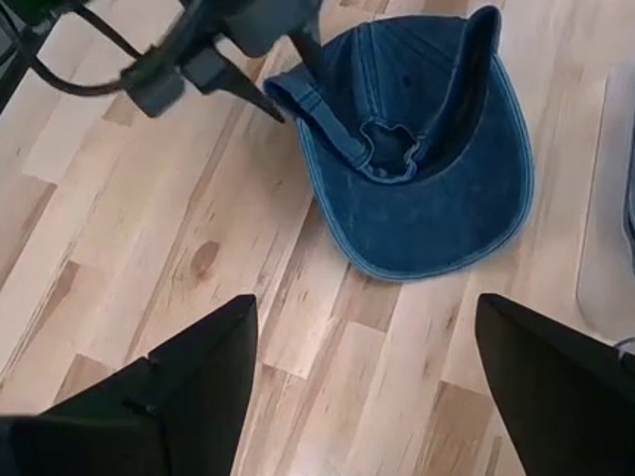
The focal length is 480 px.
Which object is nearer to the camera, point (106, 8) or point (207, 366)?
point (207, 366)

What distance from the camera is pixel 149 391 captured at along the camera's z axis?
0.064m

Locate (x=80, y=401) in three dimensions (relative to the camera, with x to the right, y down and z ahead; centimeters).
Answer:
(-3.0, 2.1, 6.2)

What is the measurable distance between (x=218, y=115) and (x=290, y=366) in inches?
8.94

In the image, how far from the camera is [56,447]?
0.039m

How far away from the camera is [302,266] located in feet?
1.232

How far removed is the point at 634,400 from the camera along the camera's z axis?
0.196 ft

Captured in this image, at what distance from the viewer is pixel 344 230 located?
34.6 cm

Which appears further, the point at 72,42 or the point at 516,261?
the point at 72,42

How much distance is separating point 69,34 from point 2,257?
0.757 ft

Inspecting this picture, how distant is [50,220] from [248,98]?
21.0 cm

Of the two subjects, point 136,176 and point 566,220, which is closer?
point 566,220

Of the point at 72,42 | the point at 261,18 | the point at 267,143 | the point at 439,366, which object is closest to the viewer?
the point at 261,18

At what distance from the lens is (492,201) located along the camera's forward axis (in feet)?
1.107

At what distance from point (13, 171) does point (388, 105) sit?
34.1 cm

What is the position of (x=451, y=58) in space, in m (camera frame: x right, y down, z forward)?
(0.107, -0.143, 0.374)

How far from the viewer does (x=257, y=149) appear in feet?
1.351

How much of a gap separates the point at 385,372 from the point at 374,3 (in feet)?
1.088

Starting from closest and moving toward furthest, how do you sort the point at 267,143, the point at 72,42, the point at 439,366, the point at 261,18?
1. the point at 261,18
2. the point at 439,366
3. the point at 267,143
4. the point at 72,42

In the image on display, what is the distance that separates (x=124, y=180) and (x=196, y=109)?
0.293 ft

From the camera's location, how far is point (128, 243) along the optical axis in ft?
1.312

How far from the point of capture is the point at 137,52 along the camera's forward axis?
448mm

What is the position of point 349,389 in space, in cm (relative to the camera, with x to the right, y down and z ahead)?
(2.4, 10.9, 34.3)
